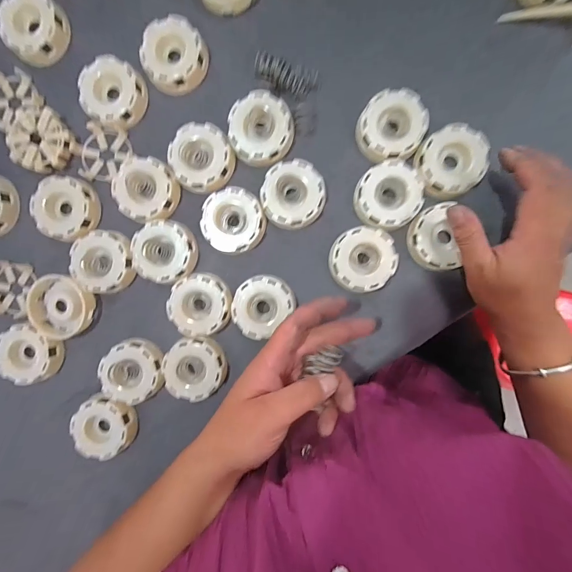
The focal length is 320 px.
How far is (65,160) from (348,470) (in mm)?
411

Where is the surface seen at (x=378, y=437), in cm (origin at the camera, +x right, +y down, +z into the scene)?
(7.3, 12.1, 25.6)

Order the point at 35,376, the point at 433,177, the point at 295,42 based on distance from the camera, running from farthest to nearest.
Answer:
the point at 295,42, the point at 35,376, the point at 433,177

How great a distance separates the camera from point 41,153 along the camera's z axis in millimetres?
343

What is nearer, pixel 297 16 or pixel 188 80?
pixel 188 80

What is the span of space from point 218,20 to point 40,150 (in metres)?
0.237

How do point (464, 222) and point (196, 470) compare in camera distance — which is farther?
point (464, 222)

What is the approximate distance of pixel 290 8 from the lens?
370 mm

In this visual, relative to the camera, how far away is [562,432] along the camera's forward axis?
309 mm

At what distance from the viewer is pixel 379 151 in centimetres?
32.0

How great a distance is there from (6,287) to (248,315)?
284mm

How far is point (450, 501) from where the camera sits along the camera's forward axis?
0.662 ft

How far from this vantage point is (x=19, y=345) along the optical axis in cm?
35.9

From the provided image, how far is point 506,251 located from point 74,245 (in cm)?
41.6

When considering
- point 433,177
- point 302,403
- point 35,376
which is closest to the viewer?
point 302,403

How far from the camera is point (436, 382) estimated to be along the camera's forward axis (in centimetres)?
41.9

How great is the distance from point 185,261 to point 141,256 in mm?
46

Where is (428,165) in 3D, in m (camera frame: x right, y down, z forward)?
(0.140, -0.119, 0.318)

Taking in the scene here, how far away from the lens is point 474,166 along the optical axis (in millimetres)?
316

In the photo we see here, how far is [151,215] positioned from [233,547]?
0.297 m

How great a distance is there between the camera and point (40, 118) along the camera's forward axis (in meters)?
0.340

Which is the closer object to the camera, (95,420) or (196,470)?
(196,470)

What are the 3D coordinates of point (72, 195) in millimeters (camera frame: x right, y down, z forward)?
(-227, -96, 342)
